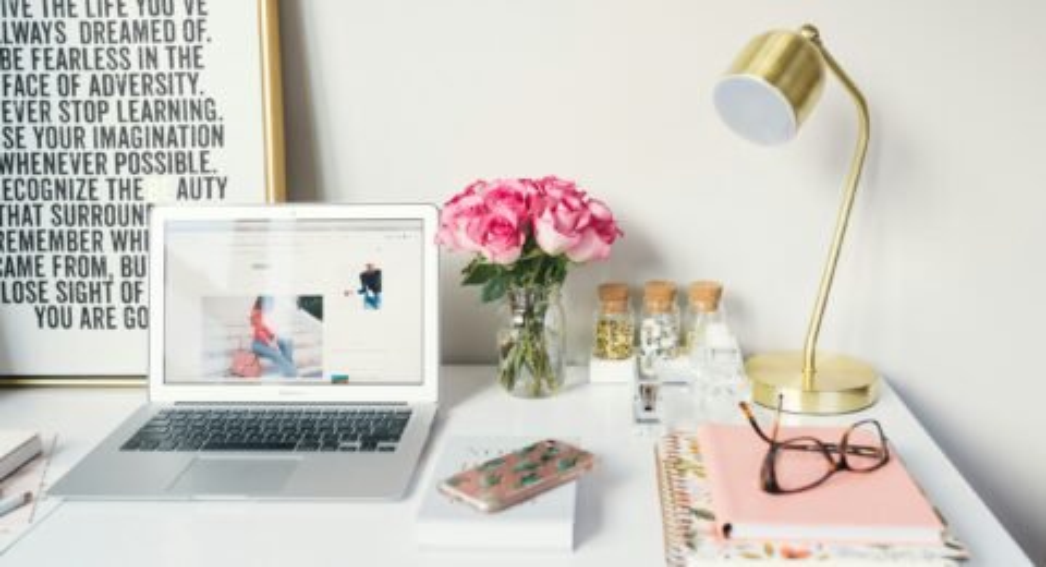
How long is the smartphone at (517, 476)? about 0.5 ft
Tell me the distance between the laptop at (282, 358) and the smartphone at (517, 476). about 1.1 ft
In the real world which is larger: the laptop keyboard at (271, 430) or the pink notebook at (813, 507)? the laptop keyboard
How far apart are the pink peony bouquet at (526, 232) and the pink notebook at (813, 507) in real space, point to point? about 1.4 ft
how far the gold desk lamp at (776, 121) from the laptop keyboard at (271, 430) about 1.9 ft
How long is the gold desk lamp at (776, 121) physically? about 1.2 ft
